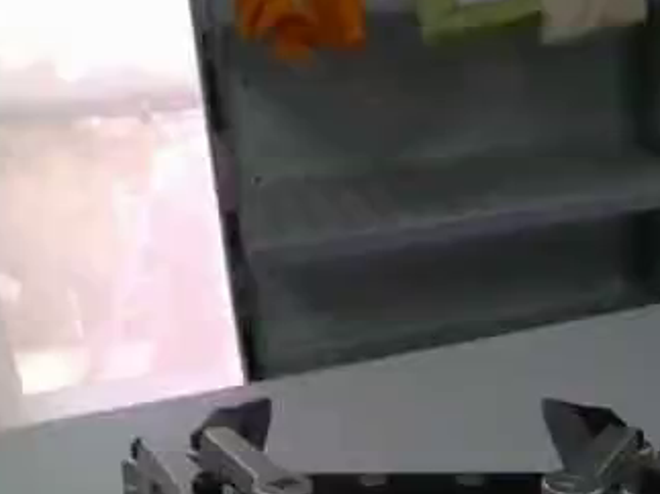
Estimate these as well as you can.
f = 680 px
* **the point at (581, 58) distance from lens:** 144.7 cm
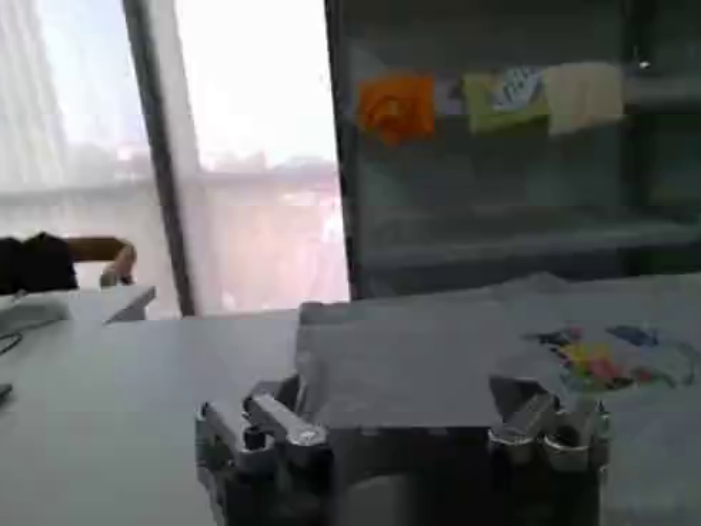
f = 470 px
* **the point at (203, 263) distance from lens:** 187.1 cm
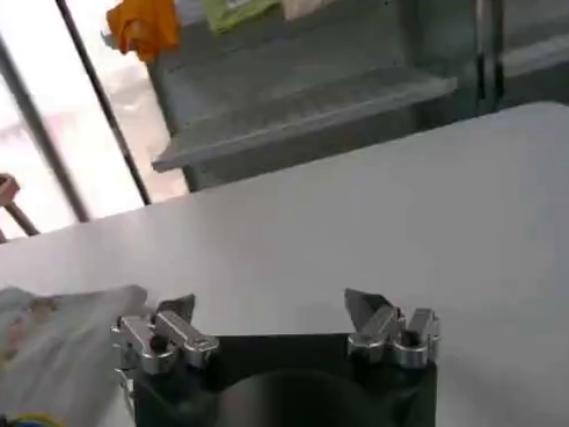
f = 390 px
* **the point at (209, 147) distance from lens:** 113.4 cm
